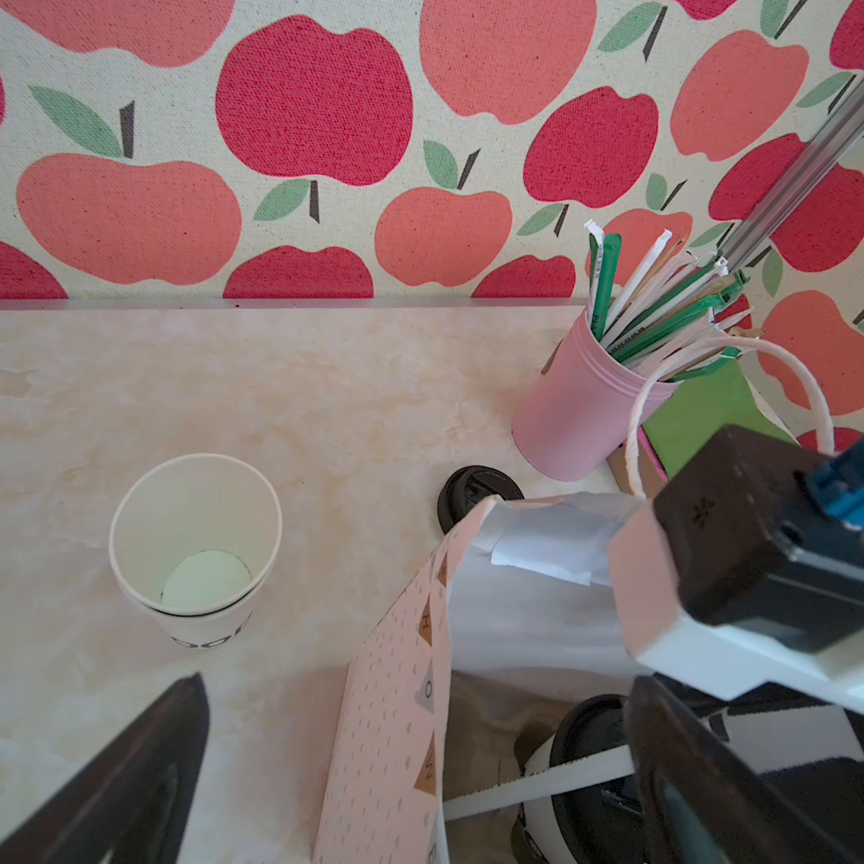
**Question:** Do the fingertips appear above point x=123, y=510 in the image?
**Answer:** no

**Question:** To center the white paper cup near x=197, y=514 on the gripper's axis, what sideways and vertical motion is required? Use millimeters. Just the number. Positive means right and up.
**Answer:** -147, -110

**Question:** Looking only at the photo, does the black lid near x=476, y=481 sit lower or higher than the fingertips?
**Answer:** higher

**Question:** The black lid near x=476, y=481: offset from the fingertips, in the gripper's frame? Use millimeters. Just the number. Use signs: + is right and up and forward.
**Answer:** 58, -169, 329

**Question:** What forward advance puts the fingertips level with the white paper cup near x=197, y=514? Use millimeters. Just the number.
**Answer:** 203

